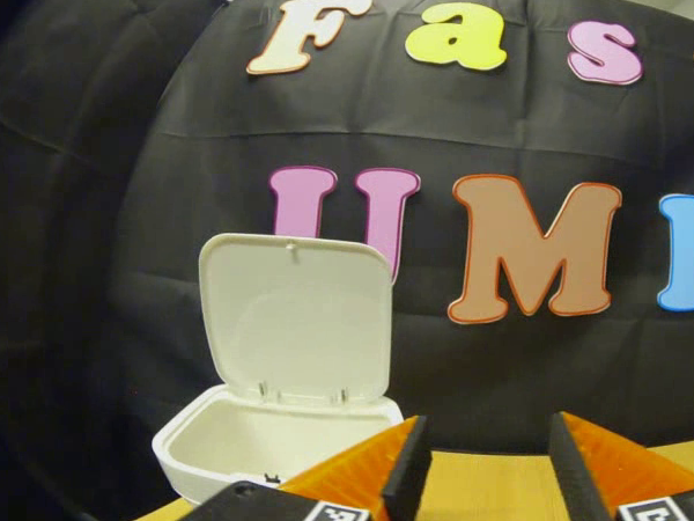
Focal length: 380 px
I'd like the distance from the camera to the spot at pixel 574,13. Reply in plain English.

Maybe 0.564 metres.

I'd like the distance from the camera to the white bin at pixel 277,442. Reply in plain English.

Maybe 0.359 metres.

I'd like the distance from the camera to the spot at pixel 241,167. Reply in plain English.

Maybe 0.768 metres.

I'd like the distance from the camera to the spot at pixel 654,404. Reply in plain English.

Maybe 0.523 metres.

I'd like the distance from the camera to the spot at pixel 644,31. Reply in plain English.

Maybe 0.490 metres.

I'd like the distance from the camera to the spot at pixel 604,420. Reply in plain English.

Maybe 0.572 metres.

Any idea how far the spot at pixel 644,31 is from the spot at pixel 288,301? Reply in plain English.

Around 0.988 metres.

